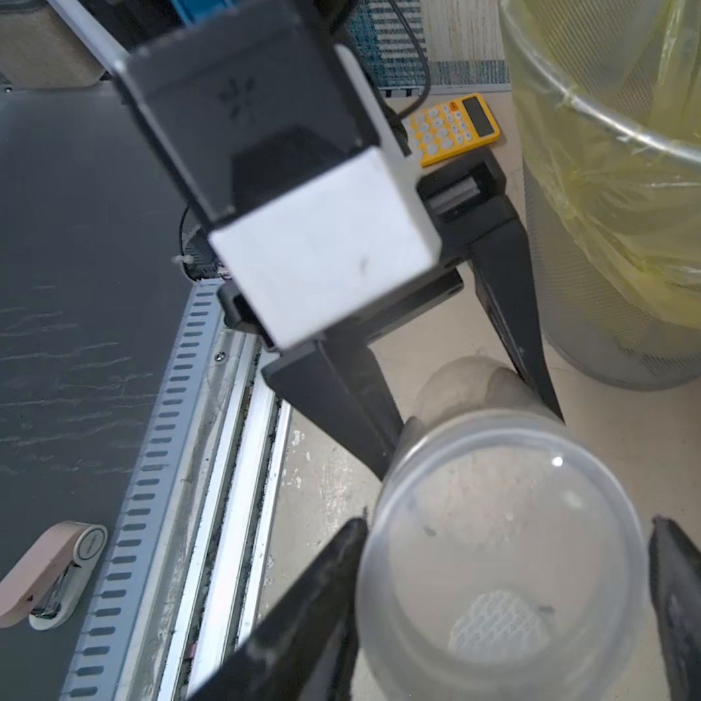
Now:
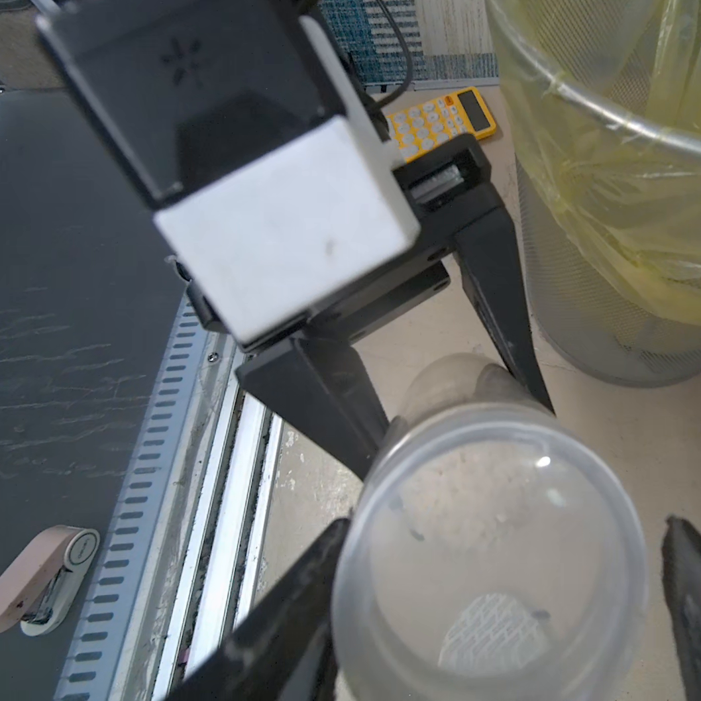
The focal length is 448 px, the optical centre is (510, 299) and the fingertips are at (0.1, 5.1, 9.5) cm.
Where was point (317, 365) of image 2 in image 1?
[337, 366]
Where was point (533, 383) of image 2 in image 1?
[543, 388]
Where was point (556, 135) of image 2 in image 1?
[568, 145]
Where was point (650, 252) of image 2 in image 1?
[656, 258]
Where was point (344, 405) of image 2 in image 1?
[362, 405]
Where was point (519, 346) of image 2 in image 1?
[530, 352]
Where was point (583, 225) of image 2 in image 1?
[591, 231]
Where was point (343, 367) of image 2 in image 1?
[360, 368]
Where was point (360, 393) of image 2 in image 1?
[376, 393]
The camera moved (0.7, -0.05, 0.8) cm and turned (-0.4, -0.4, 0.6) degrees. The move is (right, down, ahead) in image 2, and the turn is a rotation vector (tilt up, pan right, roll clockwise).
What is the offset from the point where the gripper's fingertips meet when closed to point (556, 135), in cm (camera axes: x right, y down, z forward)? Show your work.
Same point in image 1: (568, 145)
Lens distortion: small
Corrected for the turn = (568, 145) rotated by (0.4, 0.4, -0.6) degrees = (570, 141)
Shift in x = 570 - 556 = 14 px
Pixels from centre = 570 - 510 = 60 px
Depth = (focal length * move right - pixels from centre * move ahead) / shift = (448 * 0.7 - 60 * 0.8) / 14 = (313.6 - 48) / 14 = 265.6 / 14 = 19.0 cm
Right of the camera ~ 2.0 cm
Down from the camera ~ -6.5 cm
Offset = (right, down, depth) - fingertips = (2.0, -6.5, 19.0) - (0.1, 5.1, 9.5) = (1.9, -11.6, 9.5) cm
Would the fingertips close on that exact spot? no
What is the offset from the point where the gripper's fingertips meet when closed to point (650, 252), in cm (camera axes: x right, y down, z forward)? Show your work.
Same point in image 1: (656, 258)
Lens distortion: small
Corrected for the turn = (656, 258) rotated by (0.4, 0.4, -0.6) degrees = (659, 253)
Shift in x = 659 - 650 = 9 px, too small to triangulate
Depth by eye ~ 21.6 cm
Right of the camera ~ 6.8 cm
Down from the camera ~ -2.1 cm
Offset = (right, down, depth) - fingertips = (6.8, -2.1, 21.6) - (0.1, 5.1, 9.5) = (6.7, -7.2, 12.1) cm
Would the fingertips close on that exact spot? no
